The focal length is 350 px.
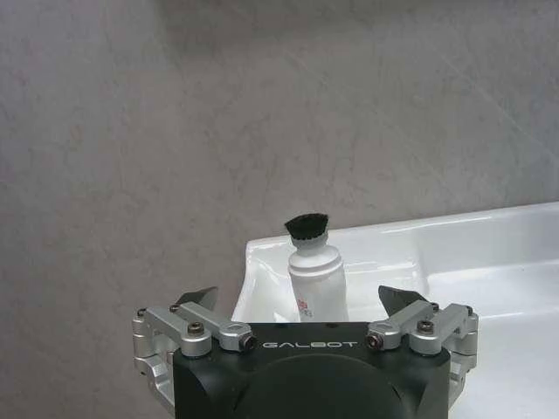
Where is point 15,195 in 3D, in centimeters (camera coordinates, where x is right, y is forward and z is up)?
(-36.6, 47.0, 2.6)

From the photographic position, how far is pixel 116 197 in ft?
1.515

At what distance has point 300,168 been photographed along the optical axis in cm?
43.8

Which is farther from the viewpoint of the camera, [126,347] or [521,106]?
[126,347]

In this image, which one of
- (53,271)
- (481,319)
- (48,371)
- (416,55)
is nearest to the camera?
(481,319)

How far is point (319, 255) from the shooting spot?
0.777 feet

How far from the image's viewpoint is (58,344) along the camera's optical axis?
1.742ft

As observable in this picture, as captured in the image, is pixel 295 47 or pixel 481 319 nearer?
pixel 481 319

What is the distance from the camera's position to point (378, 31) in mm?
391

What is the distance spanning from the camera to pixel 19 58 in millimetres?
422

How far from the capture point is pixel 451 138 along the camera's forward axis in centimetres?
41.9

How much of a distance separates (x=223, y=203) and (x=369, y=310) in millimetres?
225

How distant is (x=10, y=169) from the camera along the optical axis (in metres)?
0.461

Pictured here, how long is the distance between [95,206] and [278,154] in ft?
0.854

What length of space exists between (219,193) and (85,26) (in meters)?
0.255

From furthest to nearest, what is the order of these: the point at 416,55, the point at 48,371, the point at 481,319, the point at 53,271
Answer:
the point at 48,371, the point at 53,271, the point at 416,55, the point at 481,319

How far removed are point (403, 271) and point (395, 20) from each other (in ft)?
0.953

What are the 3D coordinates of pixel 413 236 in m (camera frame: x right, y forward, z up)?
(0.165, 0.426, -0.028)

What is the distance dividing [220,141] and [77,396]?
19.01 inches

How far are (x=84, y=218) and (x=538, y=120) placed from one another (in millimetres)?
598

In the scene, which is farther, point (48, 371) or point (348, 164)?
point (48, 371)

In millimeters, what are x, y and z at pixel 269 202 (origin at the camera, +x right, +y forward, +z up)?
(-15, 452, 16)

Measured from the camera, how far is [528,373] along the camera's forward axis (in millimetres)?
340
